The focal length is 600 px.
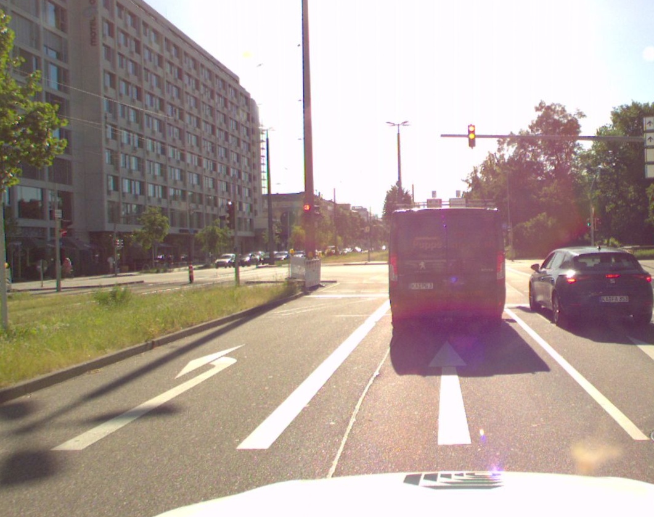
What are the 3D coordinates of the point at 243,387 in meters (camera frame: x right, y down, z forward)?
(-0.85, 1.40, 7.00)

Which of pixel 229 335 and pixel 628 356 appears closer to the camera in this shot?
pixel 628 356

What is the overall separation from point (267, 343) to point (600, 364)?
5.21 m

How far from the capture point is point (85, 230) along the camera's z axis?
69465 millimetres

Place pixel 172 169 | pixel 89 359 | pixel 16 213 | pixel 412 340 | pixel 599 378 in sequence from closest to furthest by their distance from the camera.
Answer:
pixel 599 378 < pixel 89 359 < pixel 412 340 < pixel 16 213 < pixel 172 169

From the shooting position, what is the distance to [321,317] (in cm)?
1319

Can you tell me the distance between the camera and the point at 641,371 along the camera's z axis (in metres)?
6.36

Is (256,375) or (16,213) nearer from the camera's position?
(256,375)

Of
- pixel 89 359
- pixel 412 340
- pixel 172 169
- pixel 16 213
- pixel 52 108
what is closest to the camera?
pixel 89 359

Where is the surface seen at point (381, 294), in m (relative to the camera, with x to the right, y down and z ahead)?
(1.90, 1.14, 19.31)

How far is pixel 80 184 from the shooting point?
69.1 metres

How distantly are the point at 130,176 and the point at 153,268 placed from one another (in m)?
14.8

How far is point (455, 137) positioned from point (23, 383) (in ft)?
58.5

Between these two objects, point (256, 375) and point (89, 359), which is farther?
point (89, 359)

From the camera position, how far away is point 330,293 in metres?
20.0

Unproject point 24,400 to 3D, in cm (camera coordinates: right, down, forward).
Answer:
(-297, 142, 688)

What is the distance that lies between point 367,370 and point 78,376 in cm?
350

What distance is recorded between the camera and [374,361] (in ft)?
26.4

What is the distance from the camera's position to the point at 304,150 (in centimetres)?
2390

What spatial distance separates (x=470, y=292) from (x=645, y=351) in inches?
124

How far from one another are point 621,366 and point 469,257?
12.0ft

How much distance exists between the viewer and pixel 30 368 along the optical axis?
25.6 ft

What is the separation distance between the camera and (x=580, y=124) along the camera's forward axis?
66.2m
